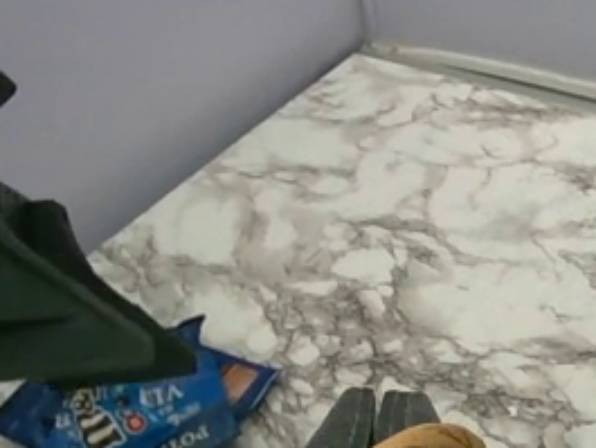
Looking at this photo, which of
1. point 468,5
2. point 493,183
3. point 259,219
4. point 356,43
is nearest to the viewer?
point 493,183

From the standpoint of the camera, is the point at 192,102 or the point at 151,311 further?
the point at 192,102

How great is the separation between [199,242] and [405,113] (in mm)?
236

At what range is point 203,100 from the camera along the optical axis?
0.932 meters

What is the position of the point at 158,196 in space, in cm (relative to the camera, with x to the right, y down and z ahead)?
(-13.8, -2.6, 92.8)

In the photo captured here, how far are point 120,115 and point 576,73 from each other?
1.422 ft

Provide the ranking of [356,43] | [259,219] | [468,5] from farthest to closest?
1. [356,43]
2. [468,5]
3. [259,219]

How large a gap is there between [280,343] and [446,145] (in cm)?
25.5

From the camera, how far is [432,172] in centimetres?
78.4

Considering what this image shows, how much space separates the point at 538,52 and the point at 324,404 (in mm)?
424

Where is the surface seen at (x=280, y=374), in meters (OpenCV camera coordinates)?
(-0.012, 0.111, 0.653)

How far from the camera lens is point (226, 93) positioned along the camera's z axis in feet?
3.102

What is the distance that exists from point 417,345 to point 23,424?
30.4 cm

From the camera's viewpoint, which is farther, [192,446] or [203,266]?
[203,266]

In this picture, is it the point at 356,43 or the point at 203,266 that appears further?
the point at 356,43

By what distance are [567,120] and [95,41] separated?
43.1 cm

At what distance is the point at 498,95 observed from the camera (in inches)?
33.26

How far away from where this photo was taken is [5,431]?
69.5cm

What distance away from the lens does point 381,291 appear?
27.05 inches

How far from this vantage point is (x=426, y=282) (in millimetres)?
677

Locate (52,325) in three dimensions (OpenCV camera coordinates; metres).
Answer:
(-0.095, 0.040, 0.361)

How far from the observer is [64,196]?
0.868 metres

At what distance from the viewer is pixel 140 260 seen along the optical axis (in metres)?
0.829
